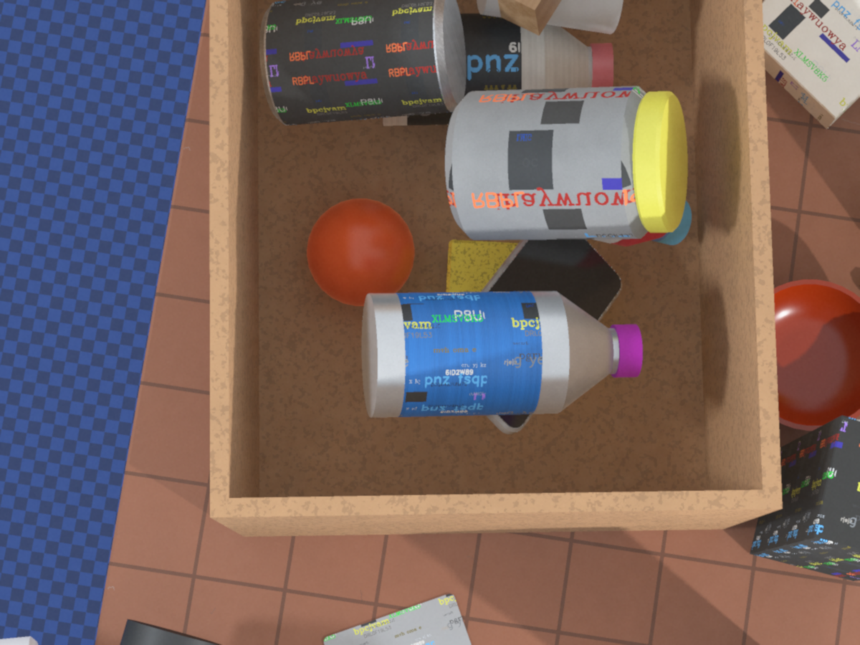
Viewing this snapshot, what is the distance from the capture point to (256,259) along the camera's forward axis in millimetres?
1343

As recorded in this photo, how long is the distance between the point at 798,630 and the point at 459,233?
32.7cm

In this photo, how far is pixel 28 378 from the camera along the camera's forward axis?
2250 mm

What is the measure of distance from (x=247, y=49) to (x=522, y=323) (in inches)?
10.30

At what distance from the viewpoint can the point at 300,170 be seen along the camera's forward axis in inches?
53.79

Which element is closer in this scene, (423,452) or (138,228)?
(423,452)

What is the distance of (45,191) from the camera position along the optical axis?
2279mm

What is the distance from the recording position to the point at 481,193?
3.864 feet

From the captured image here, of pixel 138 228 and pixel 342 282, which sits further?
pixel 138 228

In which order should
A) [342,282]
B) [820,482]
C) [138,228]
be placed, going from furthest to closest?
[138,228] → [342,282] → [820,482]

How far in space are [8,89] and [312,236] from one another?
107.2 cm

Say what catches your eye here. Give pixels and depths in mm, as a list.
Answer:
- bottle (486,353): 1162 mm
- ball (360,251): 1292 mm

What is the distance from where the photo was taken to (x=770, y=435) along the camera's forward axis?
1125 millimetres

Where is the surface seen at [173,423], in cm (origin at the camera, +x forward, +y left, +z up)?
(134.5, 16.2, -6.3)

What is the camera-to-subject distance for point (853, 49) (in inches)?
53.23

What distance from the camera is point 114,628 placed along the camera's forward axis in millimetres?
1327

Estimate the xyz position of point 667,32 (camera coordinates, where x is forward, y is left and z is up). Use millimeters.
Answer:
(1381, -154, 187)

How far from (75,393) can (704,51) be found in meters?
1.103
